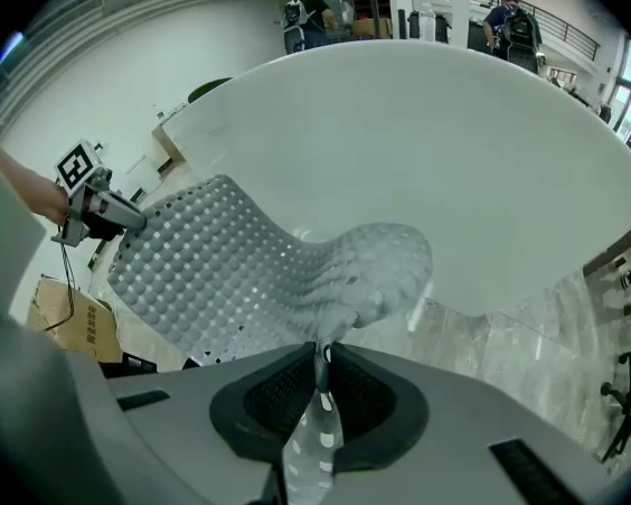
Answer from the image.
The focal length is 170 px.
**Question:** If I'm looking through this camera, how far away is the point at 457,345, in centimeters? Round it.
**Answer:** 38 cm

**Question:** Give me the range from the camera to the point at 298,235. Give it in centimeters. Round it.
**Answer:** 70 cm

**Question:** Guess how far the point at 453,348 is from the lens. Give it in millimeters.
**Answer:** 383 mm

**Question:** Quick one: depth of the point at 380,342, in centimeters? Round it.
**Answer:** 45 cm

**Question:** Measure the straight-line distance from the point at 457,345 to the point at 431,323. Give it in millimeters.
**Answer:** 117 mm

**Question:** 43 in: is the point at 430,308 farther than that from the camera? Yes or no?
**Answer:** no

